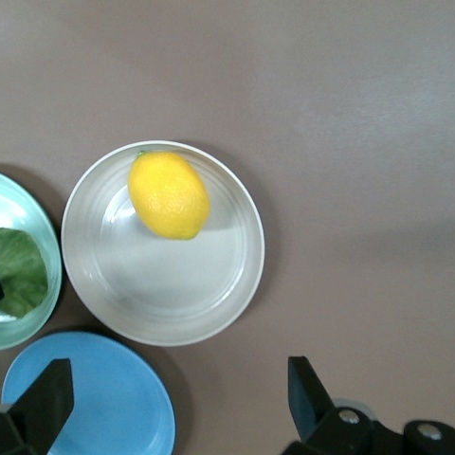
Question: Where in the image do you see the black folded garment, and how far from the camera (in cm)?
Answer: I don't see a black folded garment.

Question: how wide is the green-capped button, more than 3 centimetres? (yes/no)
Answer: I can't find the green-capped button in this picture.

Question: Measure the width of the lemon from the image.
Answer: 6.9 centimetres

